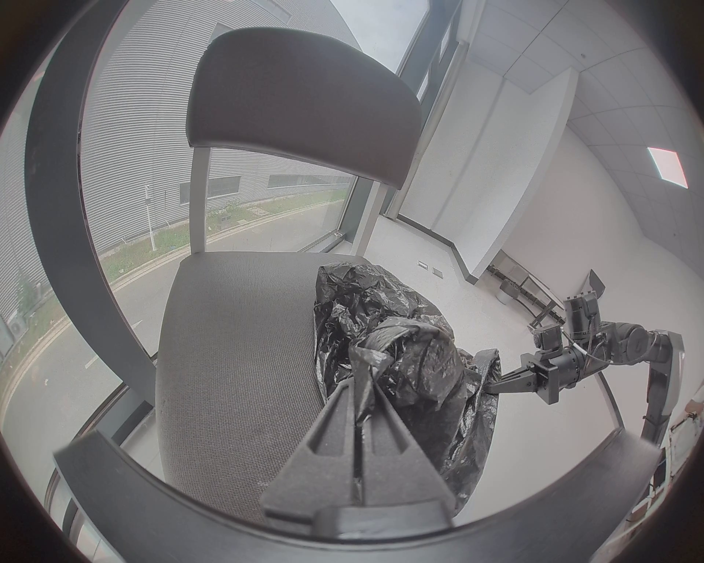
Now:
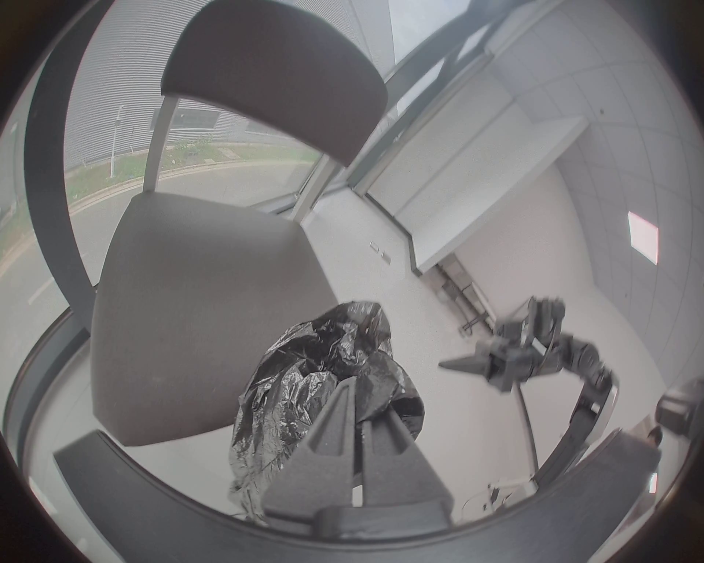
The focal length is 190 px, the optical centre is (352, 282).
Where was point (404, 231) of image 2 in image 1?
[446, 242]
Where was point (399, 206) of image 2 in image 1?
[433, 219]
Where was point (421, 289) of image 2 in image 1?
[480, 295]
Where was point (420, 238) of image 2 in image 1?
[463, 244]
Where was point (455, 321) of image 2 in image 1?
[522, 320]
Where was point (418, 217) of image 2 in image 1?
[454, 223]
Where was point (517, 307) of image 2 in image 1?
[580, 286]
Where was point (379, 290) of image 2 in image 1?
[440, 308]
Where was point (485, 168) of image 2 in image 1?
[504, 154]
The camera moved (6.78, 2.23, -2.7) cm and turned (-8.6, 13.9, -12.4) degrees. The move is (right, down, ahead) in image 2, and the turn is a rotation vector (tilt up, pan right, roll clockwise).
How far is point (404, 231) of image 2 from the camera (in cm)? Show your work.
In image 1: (446, 242)
Lens distortion: too large to triangulate
Depth by eye ≈ 304.8 cm
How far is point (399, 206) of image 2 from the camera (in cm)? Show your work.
In image 1: (433, 219)
Lens distortion: small
Without the rotation = (433, 219) rotated by (8.6, -13.9, 12.4) degrees = (400, 206)
Parallax in x = 400 − 399 = 1 px, too small to triangulate
Depth by eye ≈ 289.1 cm
